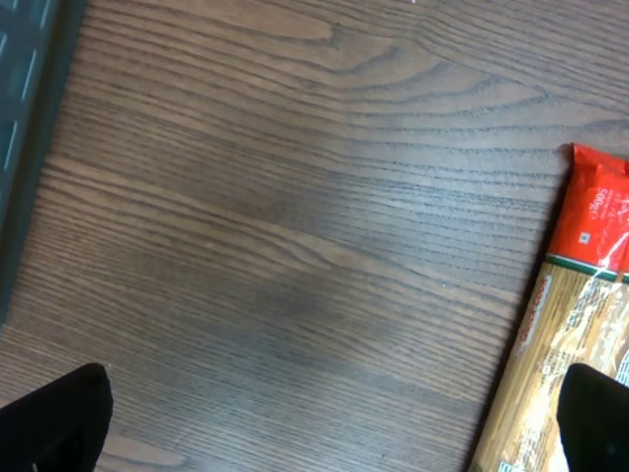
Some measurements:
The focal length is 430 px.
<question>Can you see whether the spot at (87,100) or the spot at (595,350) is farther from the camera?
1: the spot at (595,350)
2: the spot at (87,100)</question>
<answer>2: the spot at (87,100)</answer>
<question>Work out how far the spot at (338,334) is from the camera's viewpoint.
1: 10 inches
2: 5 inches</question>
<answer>1: 10 inches</answer>
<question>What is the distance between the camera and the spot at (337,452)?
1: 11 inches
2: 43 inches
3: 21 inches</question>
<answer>1: 11 inches</answer>
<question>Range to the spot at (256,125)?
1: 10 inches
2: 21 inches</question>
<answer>1: 10 inches</answer>
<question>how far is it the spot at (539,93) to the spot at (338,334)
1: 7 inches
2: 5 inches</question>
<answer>1: 7 inches</answer>
